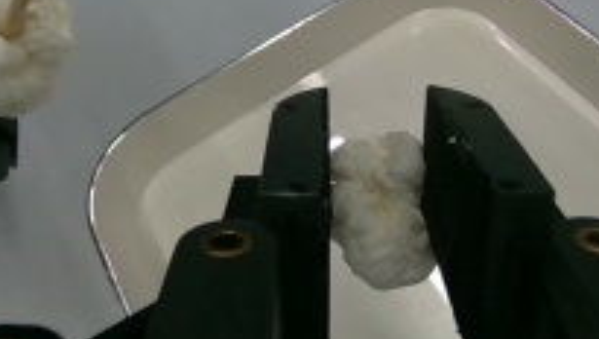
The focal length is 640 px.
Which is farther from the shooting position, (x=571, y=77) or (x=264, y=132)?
(x=264, y=132)

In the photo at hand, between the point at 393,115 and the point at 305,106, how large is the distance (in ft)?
0.330

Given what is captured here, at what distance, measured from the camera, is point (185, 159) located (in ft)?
0.686

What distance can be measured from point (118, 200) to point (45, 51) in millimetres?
78

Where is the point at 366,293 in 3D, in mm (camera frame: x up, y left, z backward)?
(-32, -18, -171)

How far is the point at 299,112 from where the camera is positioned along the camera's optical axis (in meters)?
0.098

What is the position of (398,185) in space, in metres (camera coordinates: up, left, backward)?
(-0.002, -0.014, -0.092)

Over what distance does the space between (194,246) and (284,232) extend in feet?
0.037

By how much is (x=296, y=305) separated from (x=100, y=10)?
21.6 cm

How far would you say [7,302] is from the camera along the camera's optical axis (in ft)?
0.652

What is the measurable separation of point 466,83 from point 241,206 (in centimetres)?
13.0

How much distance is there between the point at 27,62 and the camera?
0.126 m

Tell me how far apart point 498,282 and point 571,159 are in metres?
0.115

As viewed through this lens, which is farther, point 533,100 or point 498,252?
point 533,100

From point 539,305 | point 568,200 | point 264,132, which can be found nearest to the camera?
point 539,305

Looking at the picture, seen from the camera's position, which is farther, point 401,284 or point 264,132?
point 264,132

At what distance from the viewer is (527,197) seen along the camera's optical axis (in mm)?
72

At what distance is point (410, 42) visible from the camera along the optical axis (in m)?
0.213

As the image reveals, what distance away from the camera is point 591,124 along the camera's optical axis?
0.593ft

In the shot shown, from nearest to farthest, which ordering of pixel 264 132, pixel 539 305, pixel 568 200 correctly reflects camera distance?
pixel 539 305
pixel 568 200
pixel 264 132

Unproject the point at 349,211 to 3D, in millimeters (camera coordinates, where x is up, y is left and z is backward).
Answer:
(-6, -7, -92)

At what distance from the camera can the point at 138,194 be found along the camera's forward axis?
20.4 centimetres

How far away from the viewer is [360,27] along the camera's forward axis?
0.701 ft
